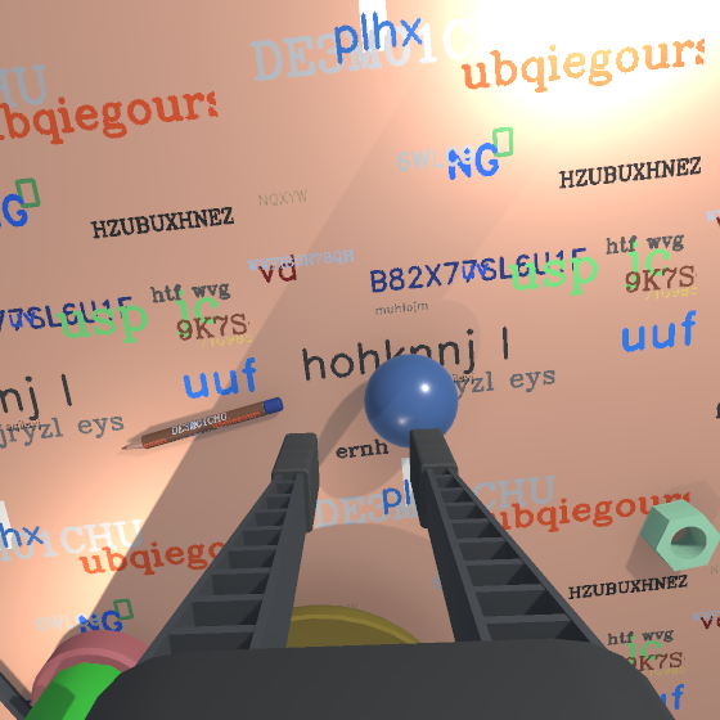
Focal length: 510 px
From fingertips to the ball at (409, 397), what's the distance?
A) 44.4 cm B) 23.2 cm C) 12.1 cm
C)
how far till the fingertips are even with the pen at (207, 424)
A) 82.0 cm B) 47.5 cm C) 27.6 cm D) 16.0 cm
D)
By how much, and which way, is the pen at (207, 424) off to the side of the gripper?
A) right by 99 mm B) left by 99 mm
B)
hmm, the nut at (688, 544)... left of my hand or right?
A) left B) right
B)
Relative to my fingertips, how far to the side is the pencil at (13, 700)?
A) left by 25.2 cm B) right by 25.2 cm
A)
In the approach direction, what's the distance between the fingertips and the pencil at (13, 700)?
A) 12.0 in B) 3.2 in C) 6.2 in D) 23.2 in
C)
